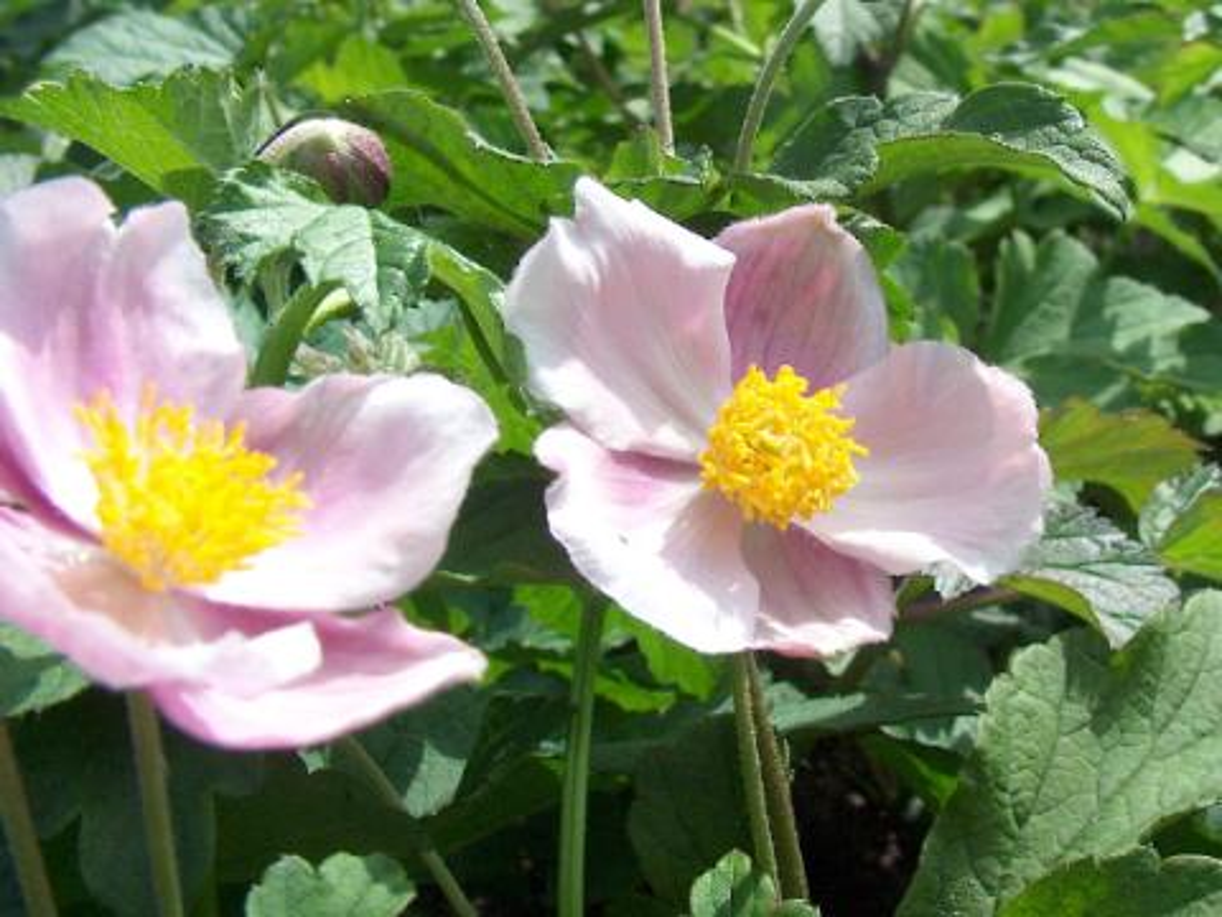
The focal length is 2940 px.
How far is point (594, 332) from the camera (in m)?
0.334
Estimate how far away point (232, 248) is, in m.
0.330
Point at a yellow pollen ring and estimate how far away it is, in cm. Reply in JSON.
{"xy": [184, 492], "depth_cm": 29.7}
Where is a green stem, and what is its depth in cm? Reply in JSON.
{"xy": [777, 796], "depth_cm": 35.9}
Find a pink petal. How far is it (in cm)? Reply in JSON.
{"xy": [332, 689], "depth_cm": 28.2}
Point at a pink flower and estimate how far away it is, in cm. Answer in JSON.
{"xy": [762, 431], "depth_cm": 33.9}
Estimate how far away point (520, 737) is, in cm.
37.5
